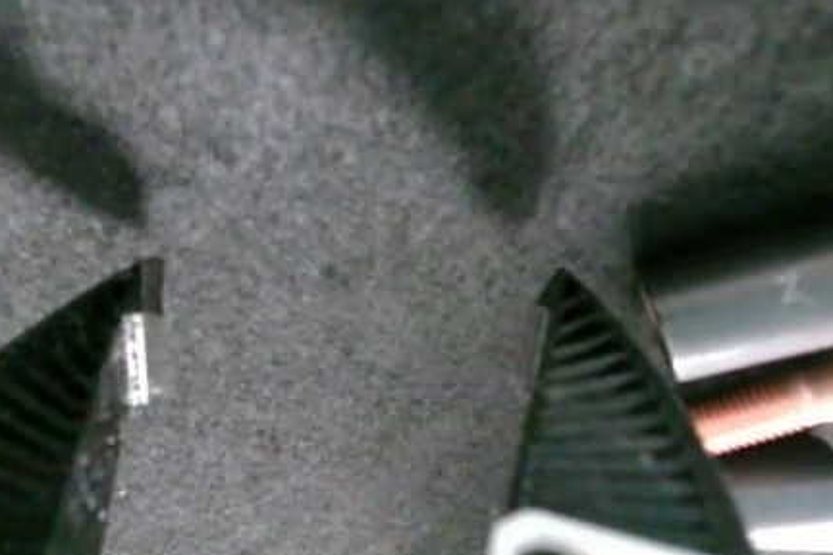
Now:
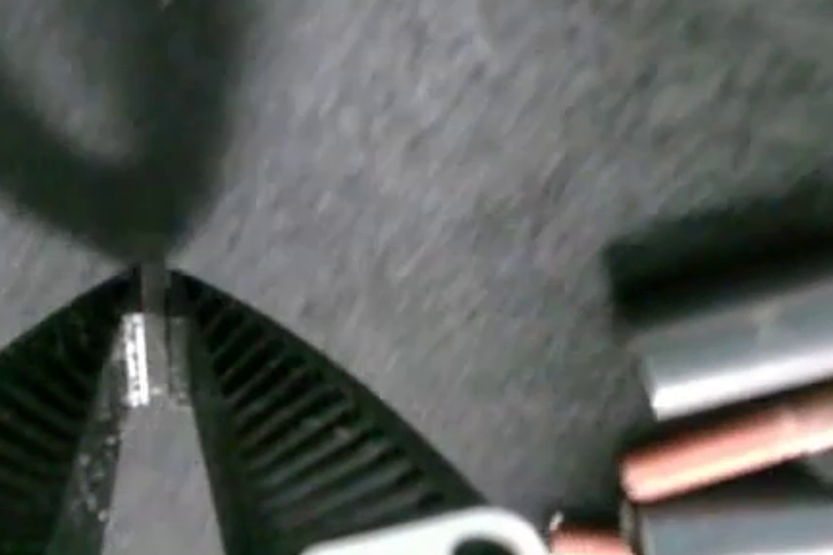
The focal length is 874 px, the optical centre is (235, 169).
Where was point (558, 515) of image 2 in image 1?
hidden
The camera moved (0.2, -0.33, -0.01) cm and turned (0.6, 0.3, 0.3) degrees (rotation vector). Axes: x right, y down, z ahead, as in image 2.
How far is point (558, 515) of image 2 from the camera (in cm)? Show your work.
Same point in image 1: hidden, so can't triangulate
Depth by eye ≈ 15.9 cm
